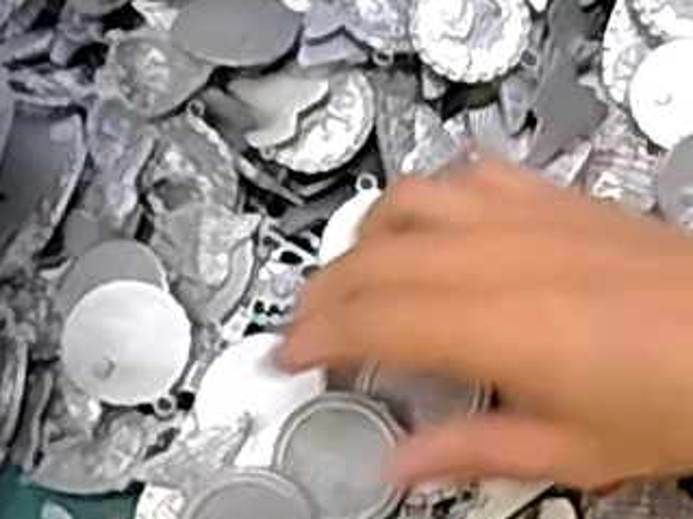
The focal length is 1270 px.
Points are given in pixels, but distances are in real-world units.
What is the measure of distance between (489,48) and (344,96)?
0.05 metres

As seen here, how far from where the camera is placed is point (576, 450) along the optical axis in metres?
0.30

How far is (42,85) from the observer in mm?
479

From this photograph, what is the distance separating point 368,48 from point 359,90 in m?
0.01

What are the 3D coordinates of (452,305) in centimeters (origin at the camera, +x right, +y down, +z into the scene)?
(2.6, 1.1, 30.9)

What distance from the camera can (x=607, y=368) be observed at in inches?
11.64

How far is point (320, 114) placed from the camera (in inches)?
16.29

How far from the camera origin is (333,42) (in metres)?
0.41

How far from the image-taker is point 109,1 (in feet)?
1.42

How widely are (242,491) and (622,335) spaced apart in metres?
0.14

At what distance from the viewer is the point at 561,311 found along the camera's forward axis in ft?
0.98

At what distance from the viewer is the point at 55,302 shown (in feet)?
1.42

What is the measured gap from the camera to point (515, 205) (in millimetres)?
332

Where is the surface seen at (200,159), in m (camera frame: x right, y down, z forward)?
(-0.044, -0.032, 0.420)

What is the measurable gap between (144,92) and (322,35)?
2.43 inches

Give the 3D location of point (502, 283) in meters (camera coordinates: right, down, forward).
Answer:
(0.038, 0.006, 0.307)
